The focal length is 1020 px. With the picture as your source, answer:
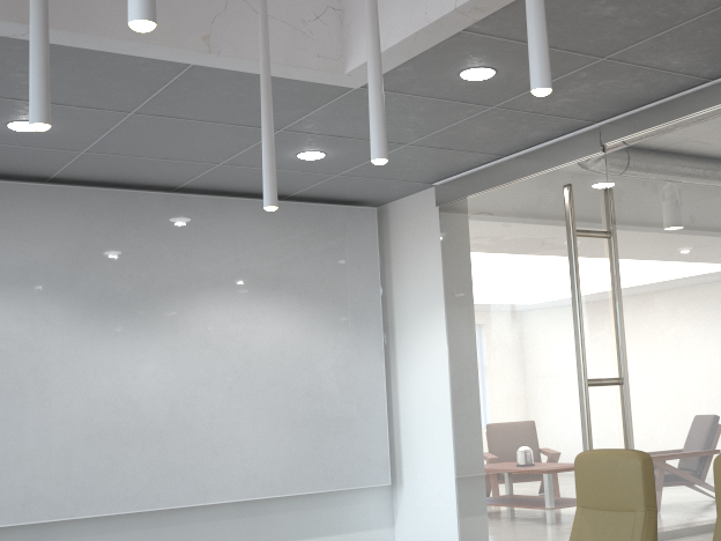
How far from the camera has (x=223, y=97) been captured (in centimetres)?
608

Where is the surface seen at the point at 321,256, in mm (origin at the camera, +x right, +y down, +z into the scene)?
(-332, -125, 8931)

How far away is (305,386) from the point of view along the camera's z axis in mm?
8667

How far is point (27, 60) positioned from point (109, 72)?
1.38 ft

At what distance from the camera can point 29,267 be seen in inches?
301

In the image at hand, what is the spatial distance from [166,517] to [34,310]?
192 cm

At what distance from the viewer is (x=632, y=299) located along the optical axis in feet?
22.0

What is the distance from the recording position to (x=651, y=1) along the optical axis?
4.86 metres

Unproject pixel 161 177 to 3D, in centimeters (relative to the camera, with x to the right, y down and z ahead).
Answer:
(-153, -72, 801)

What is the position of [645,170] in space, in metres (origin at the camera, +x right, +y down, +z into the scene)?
(1.87, -0.66, 6.64)

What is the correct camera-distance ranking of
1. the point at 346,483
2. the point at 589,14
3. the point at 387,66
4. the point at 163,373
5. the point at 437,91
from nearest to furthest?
the point at 589,14 < the point at 387,66 < the point at 437,91 < the point at 163,373 < the point at 346,483

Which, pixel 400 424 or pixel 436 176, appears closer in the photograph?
pixel 436 176

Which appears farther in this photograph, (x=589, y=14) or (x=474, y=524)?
(x=474, y=524)

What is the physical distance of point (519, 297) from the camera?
771 cm

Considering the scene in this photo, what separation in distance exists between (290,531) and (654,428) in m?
3.47

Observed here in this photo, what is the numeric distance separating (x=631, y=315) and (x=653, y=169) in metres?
0.97

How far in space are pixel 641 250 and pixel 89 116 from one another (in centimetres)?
360

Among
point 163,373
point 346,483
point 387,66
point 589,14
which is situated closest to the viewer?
point 589,14

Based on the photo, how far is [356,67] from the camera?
221 inches

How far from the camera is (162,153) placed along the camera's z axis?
23.9 feet

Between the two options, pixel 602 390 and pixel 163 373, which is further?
pixel 163 373

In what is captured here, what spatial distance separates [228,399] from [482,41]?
13.4 ft

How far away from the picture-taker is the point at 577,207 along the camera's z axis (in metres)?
7.19
